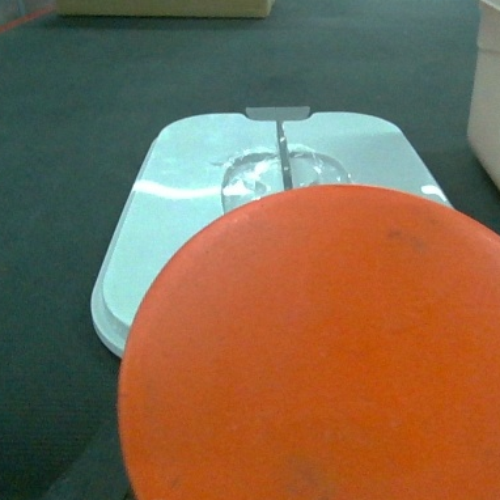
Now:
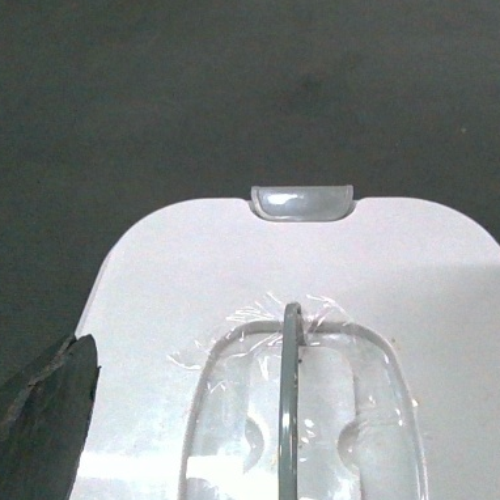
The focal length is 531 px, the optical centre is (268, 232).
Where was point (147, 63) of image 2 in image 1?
[158, 71]
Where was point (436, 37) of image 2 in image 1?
[361, 62]
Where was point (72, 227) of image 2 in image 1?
[126, 133]
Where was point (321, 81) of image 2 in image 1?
[283, 79]
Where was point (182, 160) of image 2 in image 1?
[193, 109]
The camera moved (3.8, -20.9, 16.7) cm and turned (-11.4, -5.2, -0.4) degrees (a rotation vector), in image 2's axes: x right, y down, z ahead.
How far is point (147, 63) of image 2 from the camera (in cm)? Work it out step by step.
Match in image 1: (158, 71)
Lens distortion: small
Corrected for the turn = (158, 71) rotated by (11.4, 5.2, 0.4) degrees = (202, -51)
Disparity in y = -51 - 63 = -114 px
Pixels from centre = -51 - 232 = -283 px
Depth = (focal length * move down - pixels from centre * move ahead) / disparity = (531 * (-20.9) - (-283) * 16.7) / (-114) = (-11097.9 - (-4726.1)) / (-114) = -6371.8 / (-114) = 55.9 cm
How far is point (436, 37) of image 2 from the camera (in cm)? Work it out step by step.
Match in image 1: (361, 62)
Lens distortion: small
Corrected for the turn = (361, 62) rotated by (11.4, 5.2, 0.4) degrees = (425, -69)
Disparity in y = -69 - 37 = -106 px
Pixels from centre = -69 - 232 = -301 px
Depth = (focal length * move down - pixels from centre * move ahead) / disparity = (531 * (-20.9) - (-301) * 16.7) / (-106) = (-11097.9 - (-5026.7)) / (-106) = -6071.2 / (-106) = 57.3 cm
